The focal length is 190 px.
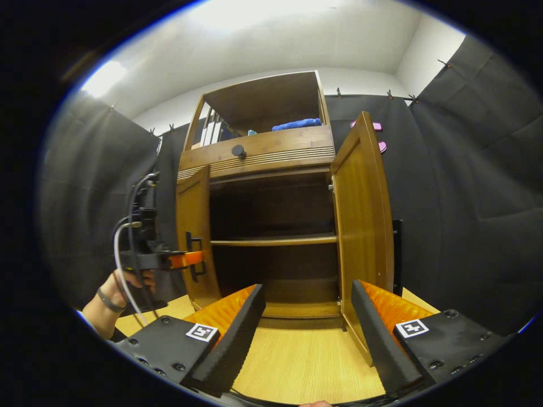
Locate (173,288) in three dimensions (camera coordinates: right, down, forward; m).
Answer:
(-0.751, 0.680, 1.056)

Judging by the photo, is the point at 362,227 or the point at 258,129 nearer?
the point at 362,227

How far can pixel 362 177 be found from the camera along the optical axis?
0.260 metres

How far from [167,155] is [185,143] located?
81.9cm

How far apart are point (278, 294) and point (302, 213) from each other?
45.1cm

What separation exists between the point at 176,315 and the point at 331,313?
2.205ft

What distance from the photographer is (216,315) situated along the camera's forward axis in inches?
3.68

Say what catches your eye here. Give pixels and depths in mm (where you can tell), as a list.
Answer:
- blue cloth [297, 124]: 592 mm
- pale wooden worktop [303, 362]

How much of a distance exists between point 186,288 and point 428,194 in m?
1.317

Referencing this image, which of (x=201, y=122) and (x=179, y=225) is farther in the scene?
(x=201, y=122)

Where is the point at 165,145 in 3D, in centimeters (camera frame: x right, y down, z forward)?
(-98.9, -58.6, 137.2)

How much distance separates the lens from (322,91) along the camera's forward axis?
0.600 metres

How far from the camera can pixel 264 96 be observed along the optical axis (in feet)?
2.805

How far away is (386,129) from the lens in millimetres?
900

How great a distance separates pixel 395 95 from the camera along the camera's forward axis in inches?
36.29

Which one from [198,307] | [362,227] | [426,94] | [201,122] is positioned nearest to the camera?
[362,227]

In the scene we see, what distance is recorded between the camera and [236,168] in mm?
582

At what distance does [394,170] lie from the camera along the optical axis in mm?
854
